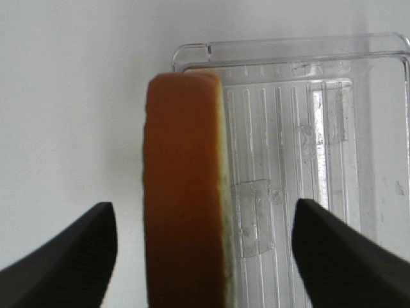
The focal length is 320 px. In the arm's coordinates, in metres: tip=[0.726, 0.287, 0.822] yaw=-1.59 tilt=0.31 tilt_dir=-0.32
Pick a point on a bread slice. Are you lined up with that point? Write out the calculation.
Bread slice: pixel (183, 193)
Spot straight below the gripper: (203, 223)
Offset right in the picture ≈ -0.010 m
Offset up in the picture ≈ 0.022 m
Picture right, in the arm's axes = (cos(yaw), sin(yaw)) = (cos(-1.59), sin(-1.59)) = (-0.019, -1.000)
Picture up, in the arm's axes = (-sin(yaw), cos(yaw)) = (1.000, -0.019)
Move = offset right * picture right + offset up * picture up = -0.010 * (-0.019, -1.000) + 0.022 * (1.000, -0.019) = (0.022, 0.010) m
Target = tip + move = (0.726, 0.287) + (0.022, 0.010) = (0.748, 0.297) m
Length of the move = sqrt(0.022^2 + 0.010^2) = 0.024 m
Lined up (within 0.02 m)? 0.024 >= 0.02, so no
